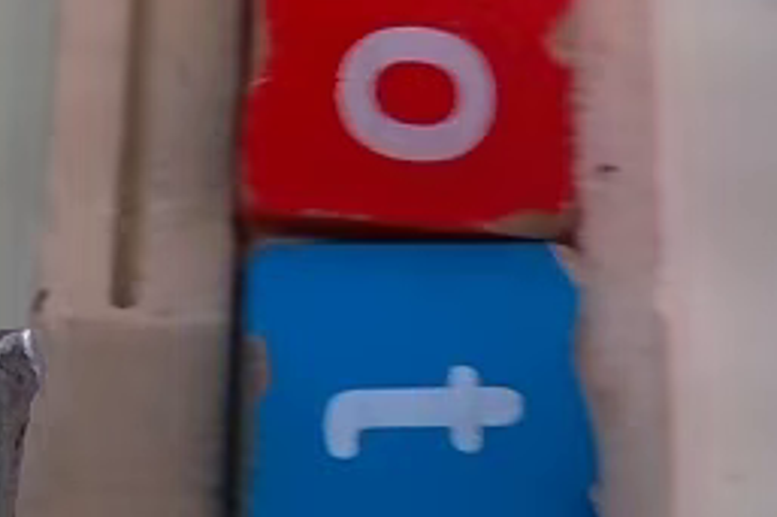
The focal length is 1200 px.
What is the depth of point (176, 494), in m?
0.108
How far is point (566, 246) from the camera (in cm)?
11.0
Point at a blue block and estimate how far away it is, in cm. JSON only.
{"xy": [418, 461], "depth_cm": 10.3}
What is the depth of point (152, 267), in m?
0.112
